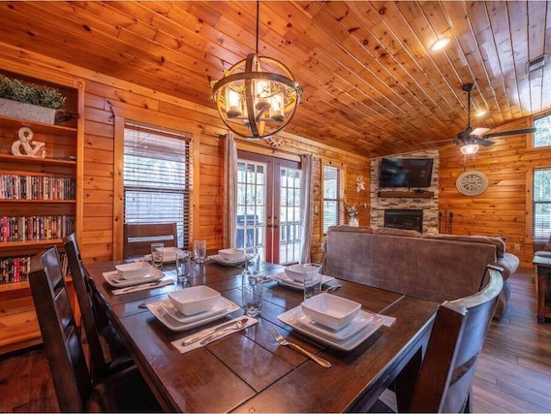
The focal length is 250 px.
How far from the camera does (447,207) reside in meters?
6.61

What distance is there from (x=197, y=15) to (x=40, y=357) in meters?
3.18

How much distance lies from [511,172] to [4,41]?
8.40 m

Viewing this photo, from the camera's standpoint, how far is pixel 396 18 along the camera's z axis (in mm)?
2328

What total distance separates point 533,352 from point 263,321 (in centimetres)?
275

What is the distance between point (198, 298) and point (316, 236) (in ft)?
14.2

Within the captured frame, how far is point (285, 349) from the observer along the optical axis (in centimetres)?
86

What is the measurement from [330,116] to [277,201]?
64.5 inches

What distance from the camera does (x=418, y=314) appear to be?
1.16 m

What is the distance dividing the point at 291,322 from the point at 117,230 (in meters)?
2.41

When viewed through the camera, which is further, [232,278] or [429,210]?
[429,210]

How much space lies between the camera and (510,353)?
2.34 meters

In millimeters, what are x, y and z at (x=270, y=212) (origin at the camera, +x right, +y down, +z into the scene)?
(-95, 100, 4333)

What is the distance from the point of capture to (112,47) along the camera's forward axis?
2.26 meters

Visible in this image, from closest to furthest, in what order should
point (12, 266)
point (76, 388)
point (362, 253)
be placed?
point (76, 388), point (12, 266), point (362, 253)

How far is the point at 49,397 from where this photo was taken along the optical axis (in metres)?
1.65

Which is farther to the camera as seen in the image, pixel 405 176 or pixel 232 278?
pixel 405 176

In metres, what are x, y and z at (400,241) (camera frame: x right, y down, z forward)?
(1.44, 0.40, 3.03)

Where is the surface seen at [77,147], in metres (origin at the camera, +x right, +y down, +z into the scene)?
(-1.86, -0.56, 2.29)

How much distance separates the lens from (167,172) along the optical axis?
10.0ft

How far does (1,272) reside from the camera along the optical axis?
198cm

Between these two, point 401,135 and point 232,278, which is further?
point 401,135

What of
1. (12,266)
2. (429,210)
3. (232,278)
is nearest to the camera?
(232,278)
